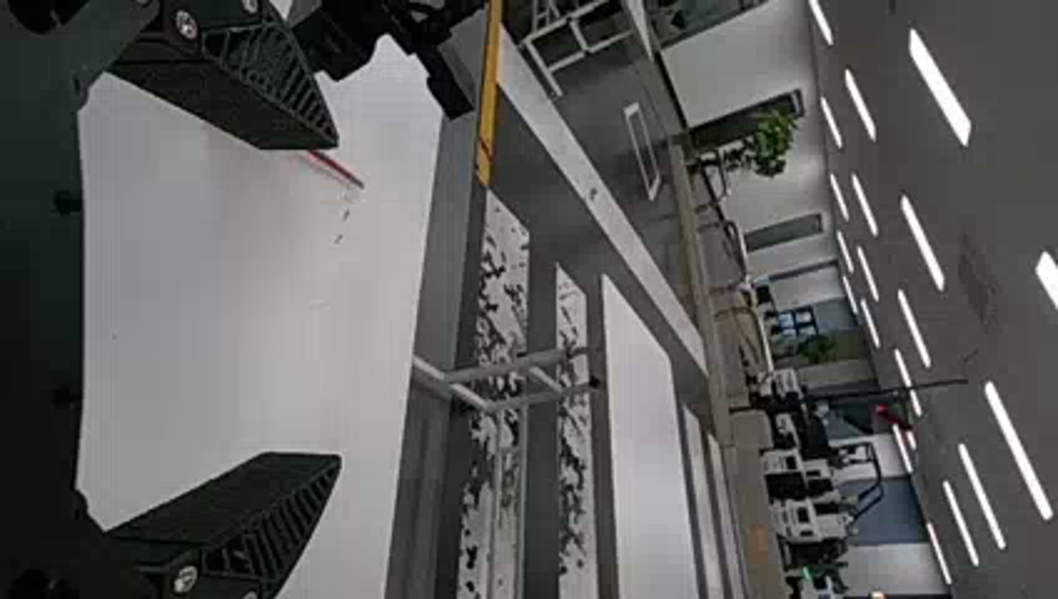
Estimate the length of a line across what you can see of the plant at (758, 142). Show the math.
Real size ~ 86.7 cm
Edge pixels: (750, 169), (769, 113)
Apparent size = sqrt((769 - 750)**2 + (169 - 113)**2) = 59 px
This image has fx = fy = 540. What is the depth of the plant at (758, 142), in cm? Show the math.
Distance from the camera = focal length * real size / apparent size = 540 * 86.7 / 59 = 793.5 cm
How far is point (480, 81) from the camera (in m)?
2.893
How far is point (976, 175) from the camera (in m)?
4.323
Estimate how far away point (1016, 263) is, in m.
4.033
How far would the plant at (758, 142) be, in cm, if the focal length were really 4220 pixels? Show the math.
Distance from the camera = focal length * real size / apparent size = 4220 * 86.7 / 59 = 6201.3 cm
